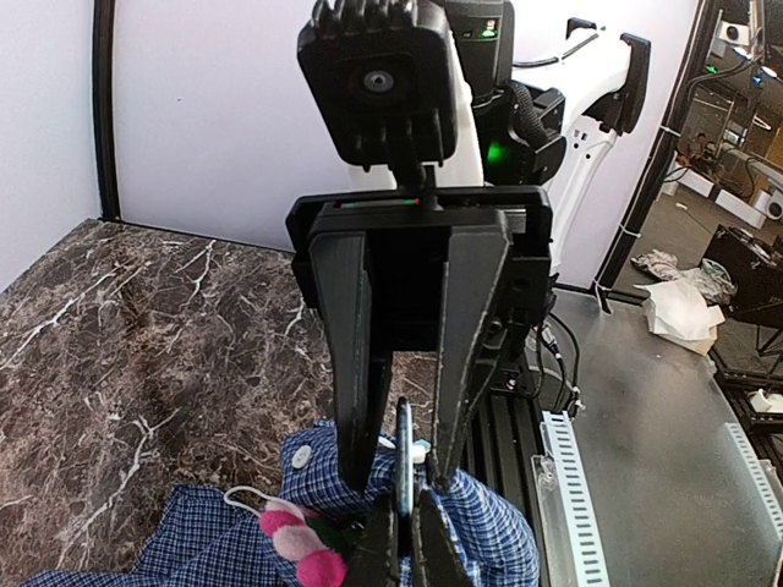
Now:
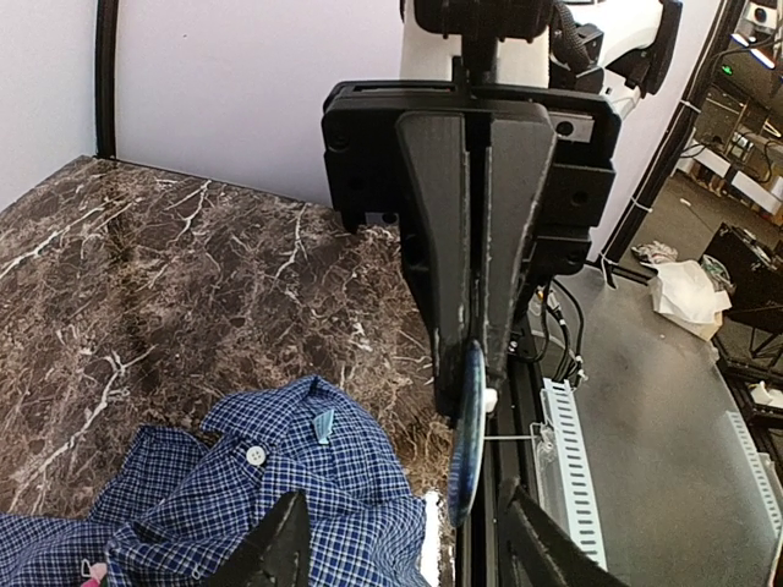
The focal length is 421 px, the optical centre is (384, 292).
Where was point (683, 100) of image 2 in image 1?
[663, 126]
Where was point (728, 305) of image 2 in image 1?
[721, 319]
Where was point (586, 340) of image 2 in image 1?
[582, 370]
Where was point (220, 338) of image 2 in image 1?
[239, 397]
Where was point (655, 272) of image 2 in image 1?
[648, 293]
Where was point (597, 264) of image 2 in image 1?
[591, 291]
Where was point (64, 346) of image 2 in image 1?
[93, 413]
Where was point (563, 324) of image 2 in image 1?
[559, 357]
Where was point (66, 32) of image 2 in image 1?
[65, 101]
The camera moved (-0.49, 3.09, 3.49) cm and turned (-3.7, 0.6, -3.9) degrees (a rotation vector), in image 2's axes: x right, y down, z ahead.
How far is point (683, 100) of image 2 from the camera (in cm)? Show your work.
Match in image 1: (663, 126)
Lens distortion: too large to triangulate
Estimated depth ≈ 52.1 cm
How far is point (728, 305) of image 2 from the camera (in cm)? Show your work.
Match in image 1: (721, 319)
Lens distortion: too large to triangulate
Estimated depth ≈ 59.9 cm
